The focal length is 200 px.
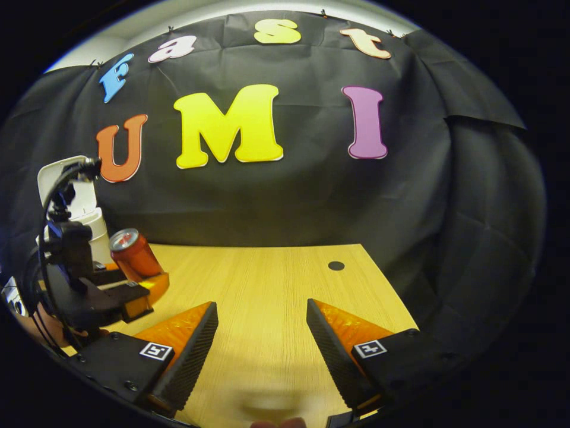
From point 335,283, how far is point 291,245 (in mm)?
263

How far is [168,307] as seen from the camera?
0.36 meters

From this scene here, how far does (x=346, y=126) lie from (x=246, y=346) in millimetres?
723

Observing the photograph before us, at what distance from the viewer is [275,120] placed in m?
0.52

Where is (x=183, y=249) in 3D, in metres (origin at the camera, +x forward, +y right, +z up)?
(0.667, -0.399, -0.159)

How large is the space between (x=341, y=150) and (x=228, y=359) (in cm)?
69.0

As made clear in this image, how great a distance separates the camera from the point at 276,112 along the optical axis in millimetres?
512

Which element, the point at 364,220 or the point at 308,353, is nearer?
the point at 308,353

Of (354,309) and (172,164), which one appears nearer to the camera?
(354,309)

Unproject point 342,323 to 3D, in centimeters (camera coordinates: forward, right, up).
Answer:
(10.1, 4.0, -8.0)

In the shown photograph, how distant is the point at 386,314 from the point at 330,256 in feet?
1.08

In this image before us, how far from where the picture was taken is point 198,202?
60.2 cm

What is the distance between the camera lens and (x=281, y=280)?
0.52 metres

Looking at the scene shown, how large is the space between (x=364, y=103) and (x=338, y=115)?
12.7 centimetres

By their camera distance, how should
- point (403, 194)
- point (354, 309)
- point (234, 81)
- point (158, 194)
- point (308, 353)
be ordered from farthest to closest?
1. point (403, 194)
2. point (158, 194)
3. point (234, 81)
4. point (354, 309)
5. point (308, 353)

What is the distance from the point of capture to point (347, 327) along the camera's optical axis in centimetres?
9.5

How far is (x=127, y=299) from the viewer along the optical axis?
0.12 metres

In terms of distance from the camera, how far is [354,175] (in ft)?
1.98

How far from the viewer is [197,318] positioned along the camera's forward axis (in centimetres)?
10.4

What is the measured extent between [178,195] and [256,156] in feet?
1.03

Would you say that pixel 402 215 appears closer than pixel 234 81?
No

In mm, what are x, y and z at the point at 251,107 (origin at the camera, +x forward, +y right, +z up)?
(501, -93, 376)

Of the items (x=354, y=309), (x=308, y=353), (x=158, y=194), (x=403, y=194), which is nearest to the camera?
(x=308, y=353)
